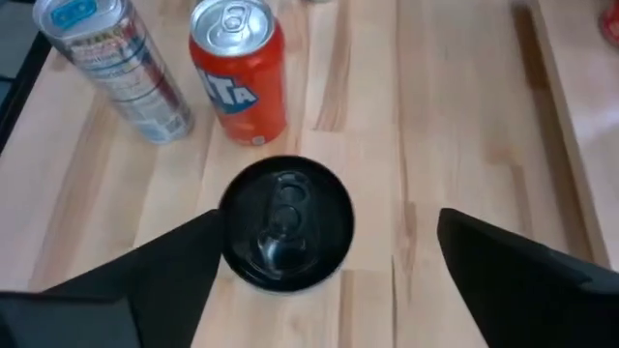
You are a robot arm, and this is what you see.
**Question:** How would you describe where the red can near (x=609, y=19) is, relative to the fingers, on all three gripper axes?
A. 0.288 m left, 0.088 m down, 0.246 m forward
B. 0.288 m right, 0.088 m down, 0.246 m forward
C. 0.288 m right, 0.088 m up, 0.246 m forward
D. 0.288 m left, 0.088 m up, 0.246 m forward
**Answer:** C. 0.288 m right, 0.088 m up, 0.246 m forward

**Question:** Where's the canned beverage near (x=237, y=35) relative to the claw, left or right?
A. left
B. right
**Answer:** A. left

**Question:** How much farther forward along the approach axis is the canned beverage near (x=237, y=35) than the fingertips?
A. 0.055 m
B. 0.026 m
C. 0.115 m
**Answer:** C. 0.115 m

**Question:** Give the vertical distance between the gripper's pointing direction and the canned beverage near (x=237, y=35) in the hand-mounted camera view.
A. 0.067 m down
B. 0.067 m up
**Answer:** B. 0.067 m up

